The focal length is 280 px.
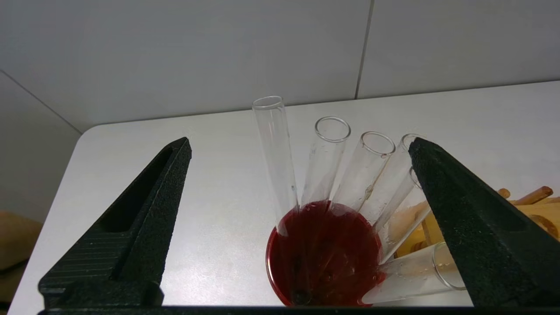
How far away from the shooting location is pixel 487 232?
0.248 ft

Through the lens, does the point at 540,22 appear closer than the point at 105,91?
Yes

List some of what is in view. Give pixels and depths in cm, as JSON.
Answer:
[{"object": "cup", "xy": [272, 262], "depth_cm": 20.5}]

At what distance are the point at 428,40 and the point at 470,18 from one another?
1.63 inches

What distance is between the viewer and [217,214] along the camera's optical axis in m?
0.326

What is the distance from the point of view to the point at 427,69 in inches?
13.54

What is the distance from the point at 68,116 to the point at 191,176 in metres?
0.217

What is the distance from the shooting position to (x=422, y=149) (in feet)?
0.376

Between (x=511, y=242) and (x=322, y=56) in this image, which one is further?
(x=322, y=56)

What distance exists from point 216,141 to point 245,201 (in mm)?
99

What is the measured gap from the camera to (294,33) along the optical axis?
0.980 ft

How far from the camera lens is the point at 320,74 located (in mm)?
348

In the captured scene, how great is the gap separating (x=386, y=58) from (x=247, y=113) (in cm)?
19.1

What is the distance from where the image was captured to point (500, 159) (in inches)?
12.36

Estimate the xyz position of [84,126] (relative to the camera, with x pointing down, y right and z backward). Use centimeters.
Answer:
(-4.4, -29.4, -42.6)

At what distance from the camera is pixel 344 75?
34.8 centimetres

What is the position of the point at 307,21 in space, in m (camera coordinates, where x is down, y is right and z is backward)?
(-0.137, 0.031, -0.287)

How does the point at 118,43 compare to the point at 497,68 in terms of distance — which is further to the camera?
the point at 497,68
